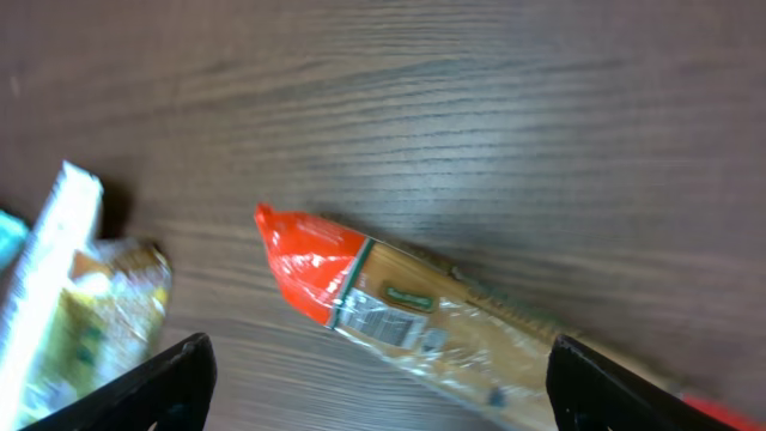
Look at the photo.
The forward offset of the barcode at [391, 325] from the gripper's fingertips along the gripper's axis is 0.09 m.
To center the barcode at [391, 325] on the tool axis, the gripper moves 0.01 m to the right and 0.07 m down.
